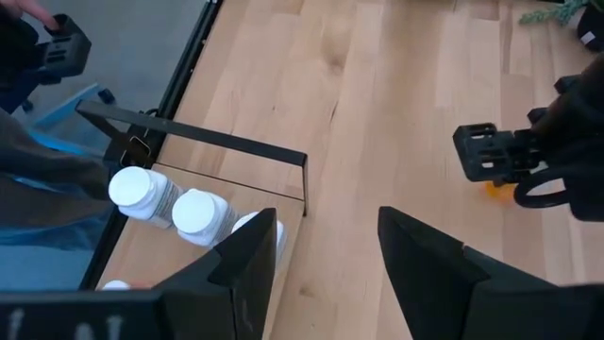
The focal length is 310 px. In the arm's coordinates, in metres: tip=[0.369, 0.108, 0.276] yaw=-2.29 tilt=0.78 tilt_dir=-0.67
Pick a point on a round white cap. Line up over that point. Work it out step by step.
Round white cap: pixel (130, 184)
Spot straight below the gripper: (321, 280)
Error right in the picture ≈ -0.179 m
Error up in the picture ≈ 0.075 m
Picture right, in the arm's axes = (cos(yaw), sin(yaw)) = (cos(-2.29), sin(-2.29)) = (-0.659, -0.752)
Picture up, in the arm's axes = (-sin(yaw), cos(yaw)) = (0.752, -0.659)
Move = error right × picture right + error up × picture up = -0.179 × (-0.659, -0.752) + 0.075 × (0.752, -0.659) = (0.174, 0.085) m
Goal = tip + move = (0.369, 0.108) + (0.174, 0.085) = (0.543, 0.193) m
Length of the move = √(0.174² + 0.085²) = 0.194 m
Lined up before moving (within 0.02 m)? 0.194 ≥ 0.02, so no
